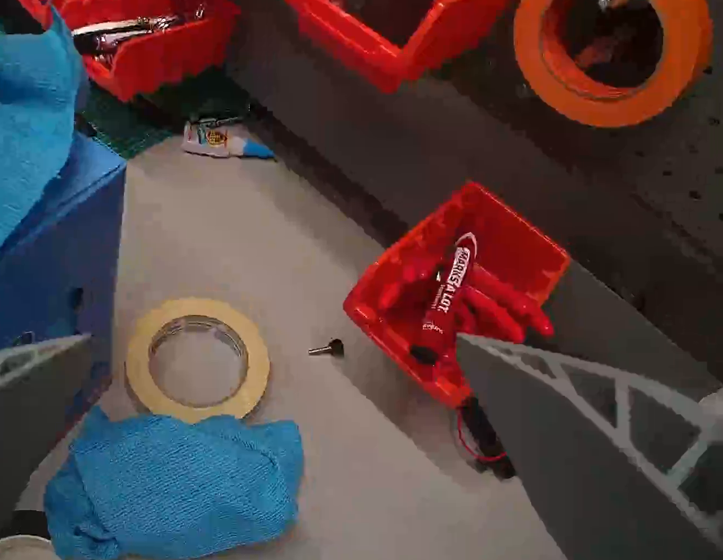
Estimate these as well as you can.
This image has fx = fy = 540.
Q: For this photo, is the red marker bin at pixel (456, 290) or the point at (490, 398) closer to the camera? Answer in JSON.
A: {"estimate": "point at (490, 398)"}
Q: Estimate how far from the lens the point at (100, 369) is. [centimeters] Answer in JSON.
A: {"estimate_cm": 36.9}
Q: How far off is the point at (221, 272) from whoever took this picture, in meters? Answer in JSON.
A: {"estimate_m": 0.507}
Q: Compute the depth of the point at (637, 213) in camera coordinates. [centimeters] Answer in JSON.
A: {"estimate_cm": 42.9}
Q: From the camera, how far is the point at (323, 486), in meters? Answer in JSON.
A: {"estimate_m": 0.429}
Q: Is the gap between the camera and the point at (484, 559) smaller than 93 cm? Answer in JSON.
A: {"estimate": true}
